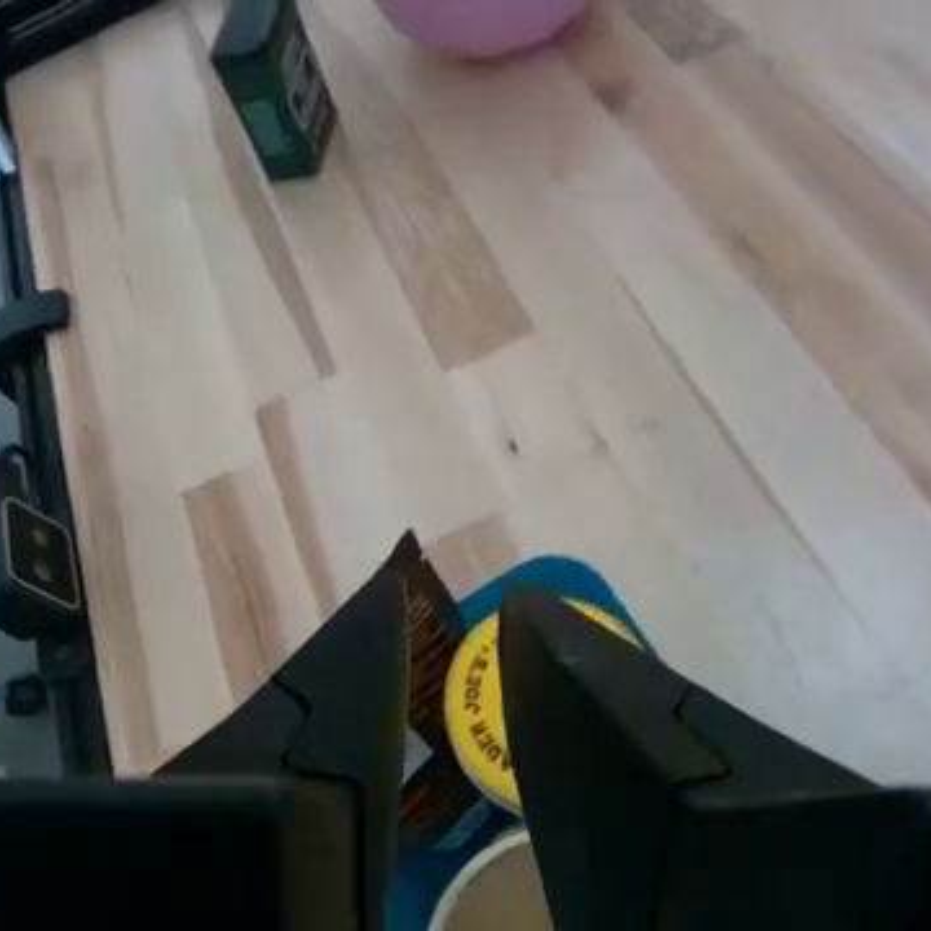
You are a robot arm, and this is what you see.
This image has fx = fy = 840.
Right or left: which way to slide the gripper toward the small dark green box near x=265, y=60?
Answer:
left
How far forward must the end effector still travel before its fingertips come level with the small dark green box, in mm? Just the number.
Answer:
349
Please tell me if, in the camera image, the end effector must shift up or down to be aimed at the small dark green box.
Answer:
up
